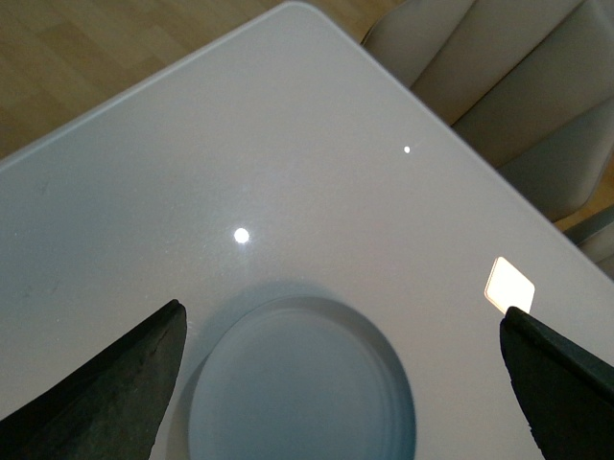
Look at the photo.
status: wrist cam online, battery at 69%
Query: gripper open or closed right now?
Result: open
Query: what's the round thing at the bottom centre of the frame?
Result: a pale blue-grey plate
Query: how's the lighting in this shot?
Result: dim, with a few bright reflections
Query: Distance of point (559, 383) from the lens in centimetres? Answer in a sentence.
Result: I'd say 7.9 centimeters.
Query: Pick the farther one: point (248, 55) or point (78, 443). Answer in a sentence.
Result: Point (248, 55) is farther.
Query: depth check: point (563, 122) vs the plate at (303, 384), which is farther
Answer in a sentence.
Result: Point (563, 122) is farther.
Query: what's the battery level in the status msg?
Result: 69%
